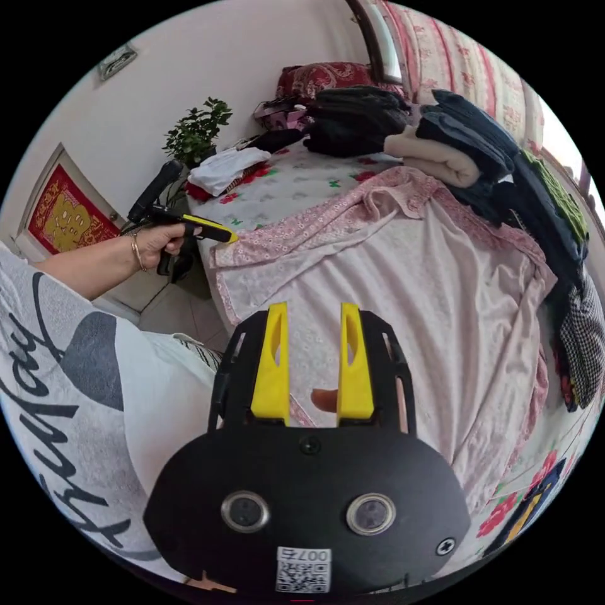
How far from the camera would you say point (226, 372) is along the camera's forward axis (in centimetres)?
7.4

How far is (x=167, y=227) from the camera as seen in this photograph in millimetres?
223

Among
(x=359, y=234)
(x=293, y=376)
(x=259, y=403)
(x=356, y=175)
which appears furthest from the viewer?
(x=356, y=175)

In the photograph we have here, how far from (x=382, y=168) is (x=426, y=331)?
0.56 metres

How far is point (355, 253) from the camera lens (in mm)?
295

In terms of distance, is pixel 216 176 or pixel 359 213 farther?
pixel 216 176

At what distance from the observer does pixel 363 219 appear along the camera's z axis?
330 millimetres

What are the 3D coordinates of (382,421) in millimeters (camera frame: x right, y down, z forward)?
(30, 41, 53)

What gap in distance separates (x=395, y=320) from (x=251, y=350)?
0.21 metres

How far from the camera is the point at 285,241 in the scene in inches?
13.00

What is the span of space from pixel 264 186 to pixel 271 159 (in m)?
0.28

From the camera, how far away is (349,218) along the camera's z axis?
33.7cm

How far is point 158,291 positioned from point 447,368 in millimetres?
2501

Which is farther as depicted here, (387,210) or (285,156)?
(285,156)

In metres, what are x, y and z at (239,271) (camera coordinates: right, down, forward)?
(-0.114, -0.067, 0.315)

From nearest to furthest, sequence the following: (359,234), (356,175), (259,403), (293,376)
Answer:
(259,403), (293,376), (359,234), (356,175)

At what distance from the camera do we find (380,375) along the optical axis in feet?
0.23

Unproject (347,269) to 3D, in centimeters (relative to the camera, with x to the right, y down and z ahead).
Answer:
(7.8, -6.4, 28.2)

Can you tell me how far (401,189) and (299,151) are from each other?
544 millimetres

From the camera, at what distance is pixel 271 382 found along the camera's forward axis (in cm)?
7.0

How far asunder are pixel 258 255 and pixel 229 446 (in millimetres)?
316

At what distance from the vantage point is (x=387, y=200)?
33.1 cm

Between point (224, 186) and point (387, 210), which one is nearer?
point (387, 210)
